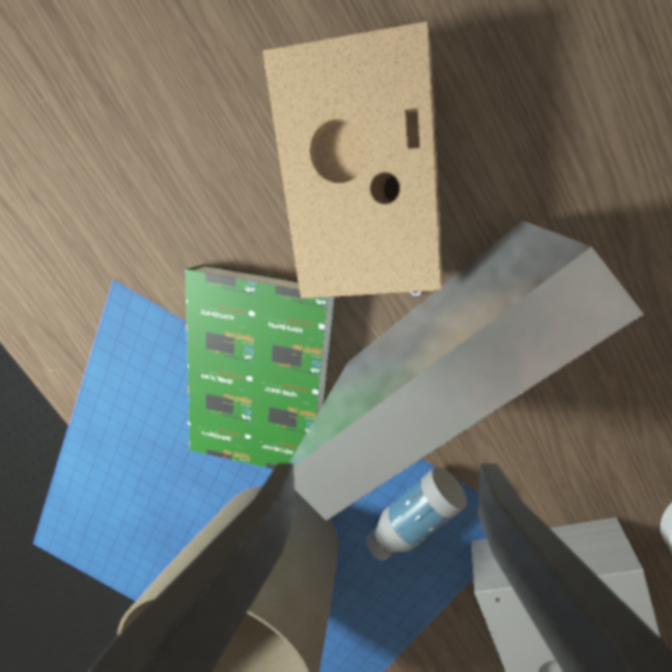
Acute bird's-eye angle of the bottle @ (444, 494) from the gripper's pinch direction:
50 degrees
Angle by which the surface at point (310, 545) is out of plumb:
8 degrees
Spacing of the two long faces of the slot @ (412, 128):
8 millimeters
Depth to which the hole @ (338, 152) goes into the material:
13 millimeters
